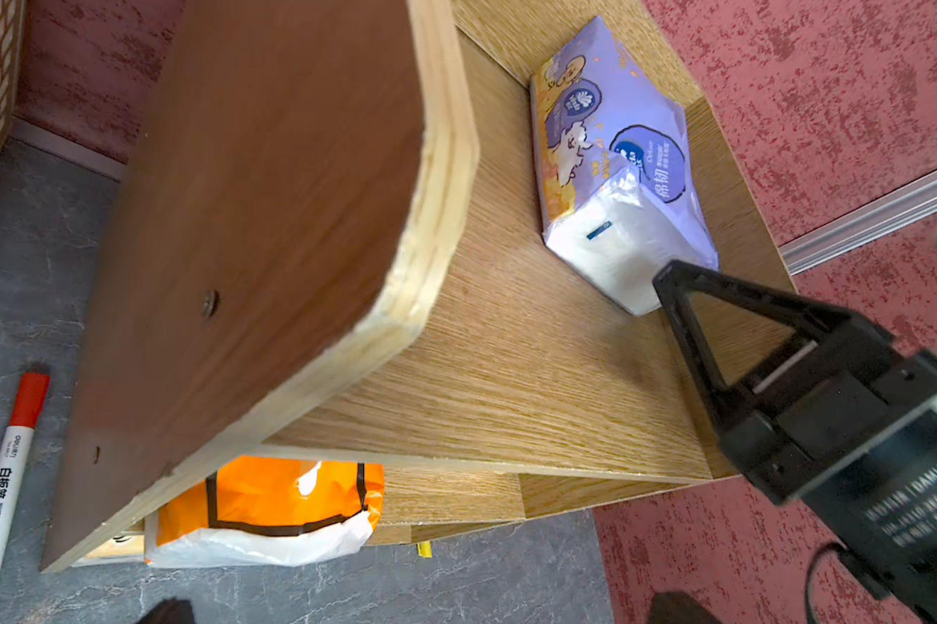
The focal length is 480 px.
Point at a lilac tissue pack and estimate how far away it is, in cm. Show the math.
Position in the image: (610, 132)
Endpoints: (580, 31), (645, 313)
Span in the image = √((645 - 580)² + (313 - 31)²) = 289 px
Real span ≈ 16.7 cm
Distance = focal length · real span / span in the image = 480 · 16.7 / 289 = 27.7 cm
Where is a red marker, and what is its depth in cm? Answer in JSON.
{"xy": [1, 501], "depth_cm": 30.9}
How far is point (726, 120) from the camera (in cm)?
49.5
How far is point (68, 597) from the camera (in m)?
0.326
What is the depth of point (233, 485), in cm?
19.4
